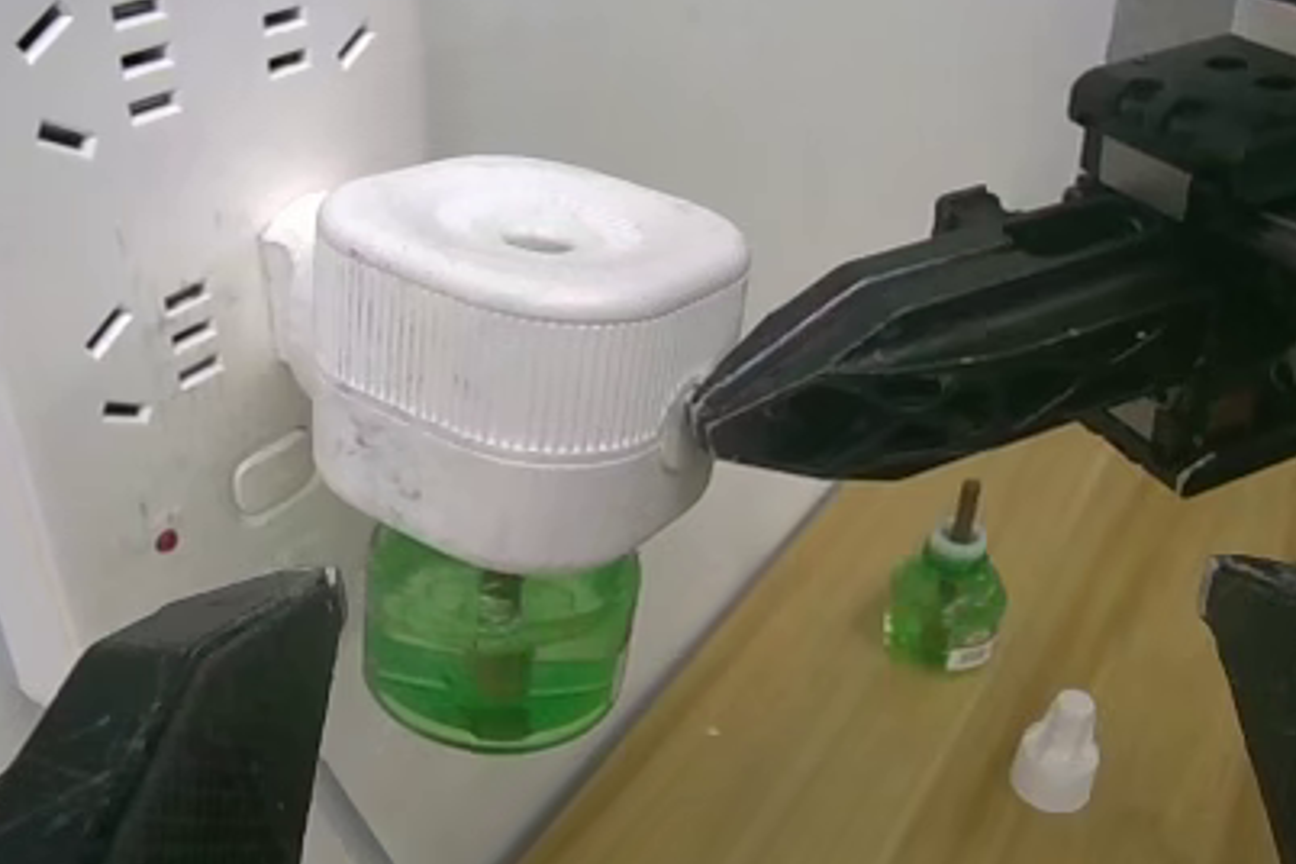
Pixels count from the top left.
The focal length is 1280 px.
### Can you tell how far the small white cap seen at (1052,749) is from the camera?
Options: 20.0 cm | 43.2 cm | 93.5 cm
43.2 cm

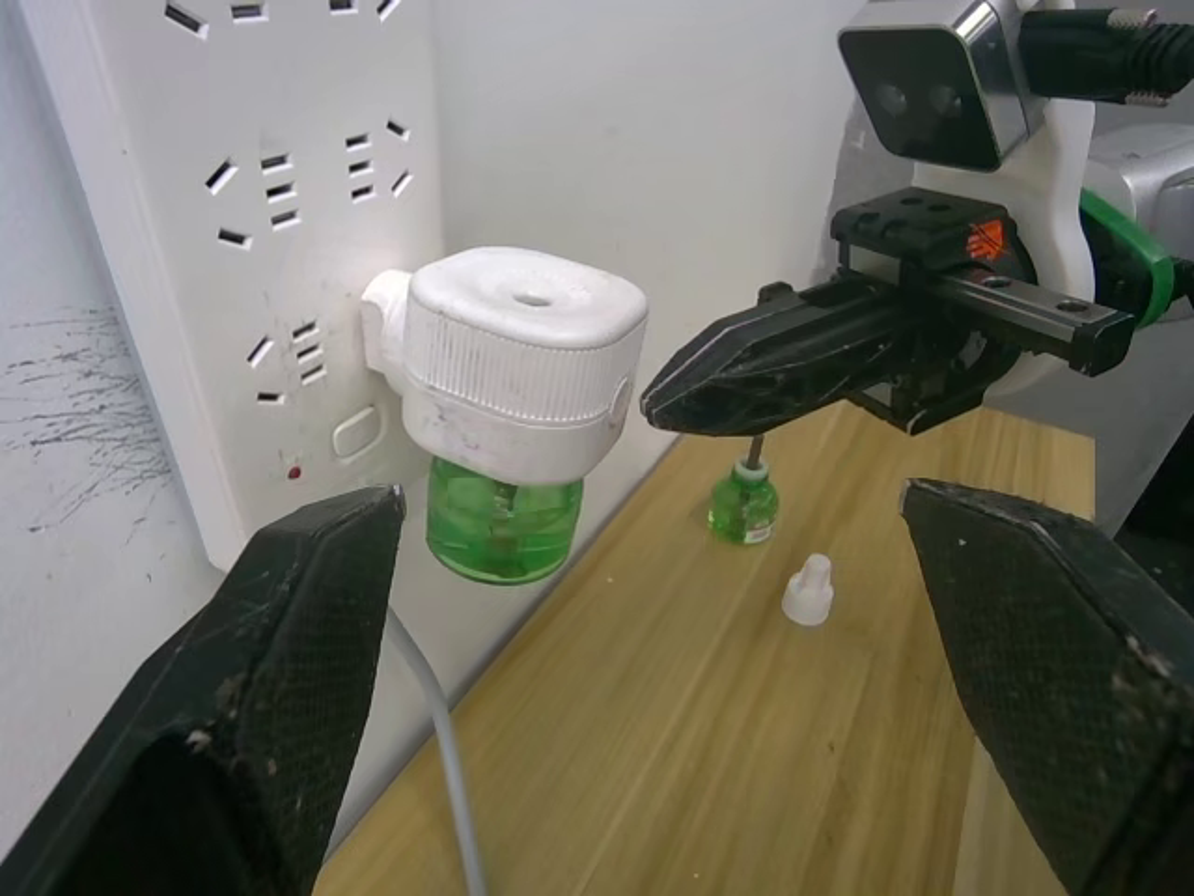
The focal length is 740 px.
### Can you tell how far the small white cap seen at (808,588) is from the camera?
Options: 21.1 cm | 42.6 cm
42.6 cm

